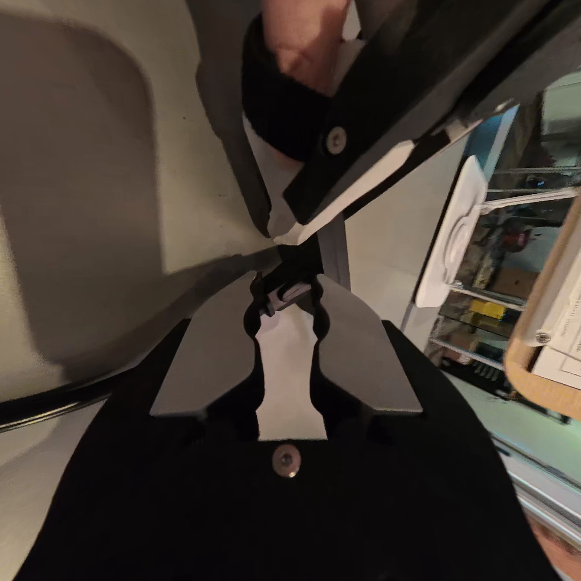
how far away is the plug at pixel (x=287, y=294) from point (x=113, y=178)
about 0.093 m
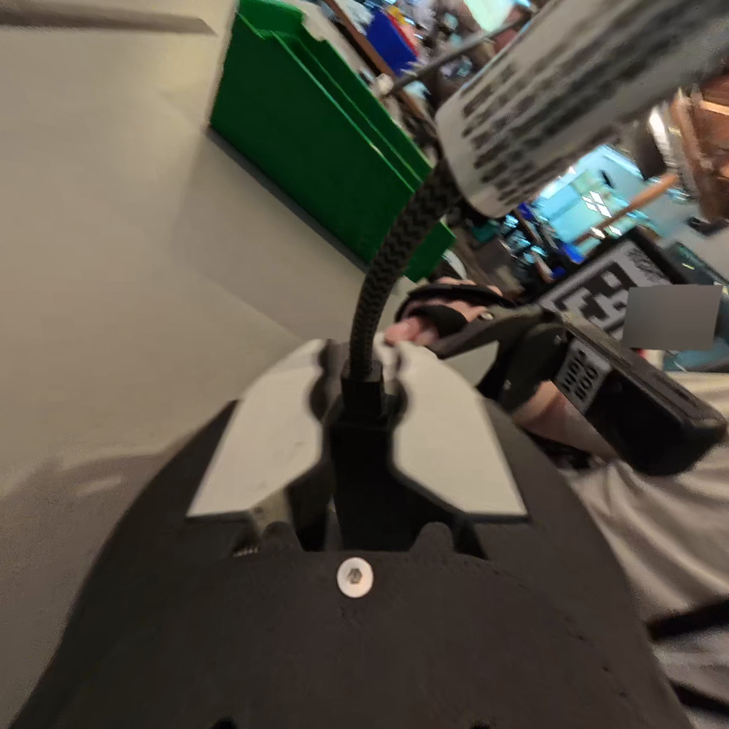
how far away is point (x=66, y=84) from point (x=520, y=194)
about 0.327 m
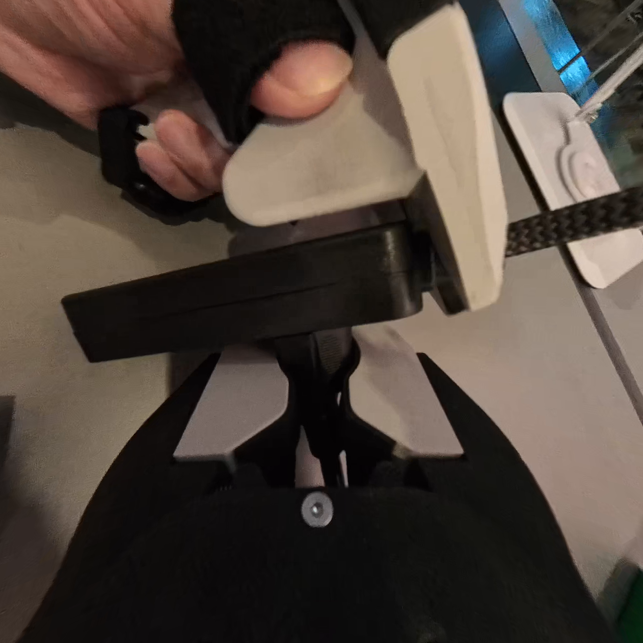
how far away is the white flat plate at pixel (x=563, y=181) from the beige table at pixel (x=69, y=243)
about 0.424 m
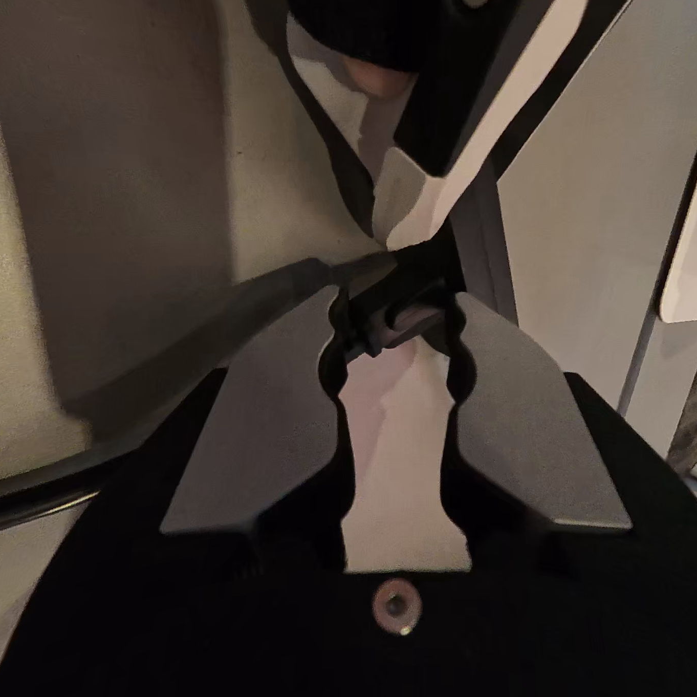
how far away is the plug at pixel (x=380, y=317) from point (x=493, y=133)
about 0.066 m
